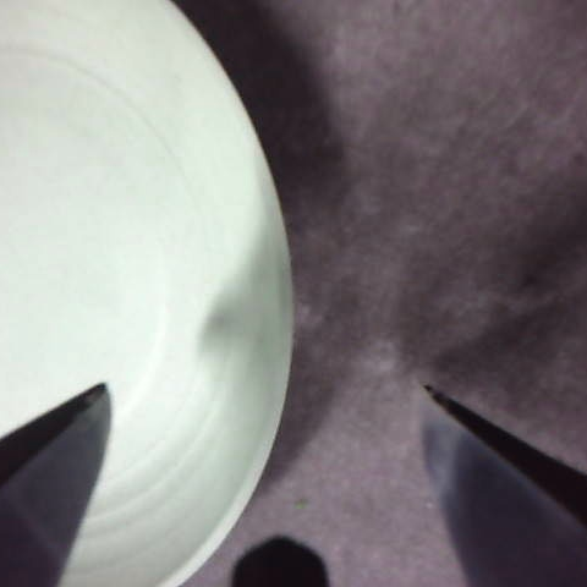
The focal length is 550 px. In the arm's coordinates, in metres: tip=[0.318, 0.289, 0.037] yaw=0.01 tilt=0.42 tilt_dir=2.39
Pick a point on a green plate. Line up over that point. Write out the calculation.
Green plate: at (275, 307)
Going straight down, the gripper lands at: (276, 394)
Error right in the picture ~ -0.002 m
Error up in the picture ~ 0.021 m
Picture right, in the arm's axes = (cos(yaw), sin(yaw)) = (cos(0.01), sin(0.01)) = (1.000, 0.010)
Picture up, in the arm's axes = (-sin(yaw), cos(yaw)) = (-0.010, 1.000)
Move = error right * picture right + error up * picture up = -0.002 * (1.000, 0.010) + 0.021 * (-0.010, 1.000) = (-0.002, 0.021) m
Target = tip + move = (0.318, 0.289) + (-0.002, 0.021) = (0.316, 0.310) m
Distance to move = sqrt((-0.002)**2 + 0.021**2) = 0.021 m
Lined up to begin with (within 0.02 m)? 0.021 >= 0.02, so no
